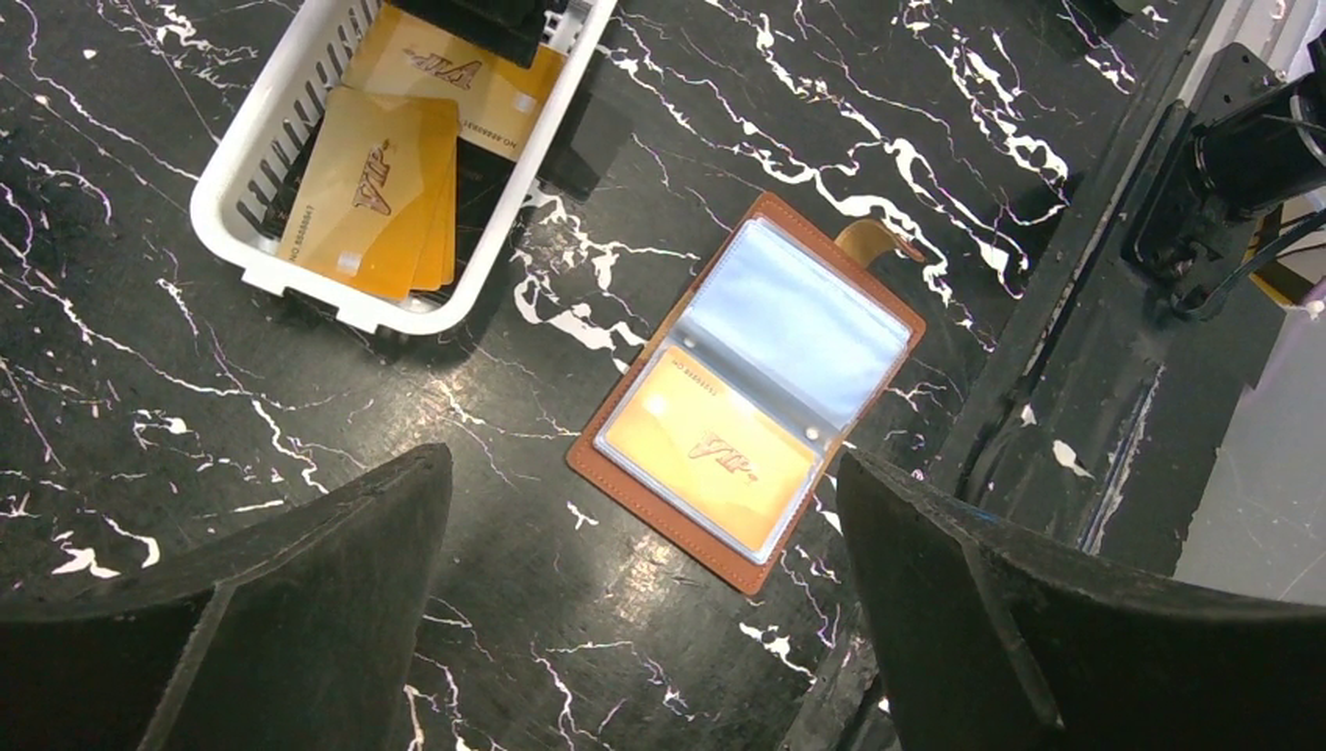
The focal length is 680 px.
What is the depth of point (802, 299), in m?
0.311
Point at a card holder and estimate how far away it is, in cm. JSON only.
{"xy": [785, 340], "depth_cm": 31.2}
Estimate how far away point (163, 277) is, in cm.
27.1
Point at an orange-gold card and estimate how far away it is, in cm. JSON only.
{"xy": [688, 431], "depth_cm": 30.1}
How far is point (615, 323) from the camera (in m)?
0.314
